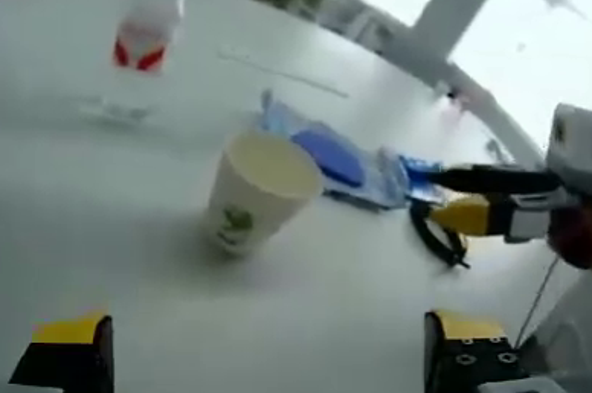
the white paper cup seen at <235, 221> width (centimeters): 6.3
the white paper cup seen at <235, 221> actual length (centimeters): 9.5
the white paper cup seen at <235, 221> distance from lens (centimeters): 22.2
